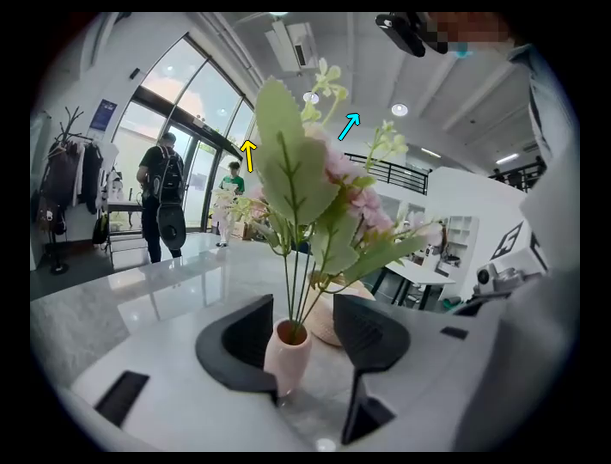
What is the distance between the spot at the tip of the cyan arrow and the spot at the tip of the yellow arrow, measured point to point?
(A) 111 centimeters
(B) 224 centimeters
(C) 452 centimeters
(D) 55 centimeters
C

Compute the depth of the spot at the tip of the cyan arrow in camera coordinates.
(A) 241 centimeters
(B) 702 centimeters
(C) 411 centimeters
C

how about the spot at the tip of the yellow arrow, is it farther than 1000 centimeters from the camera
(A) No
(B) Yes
A

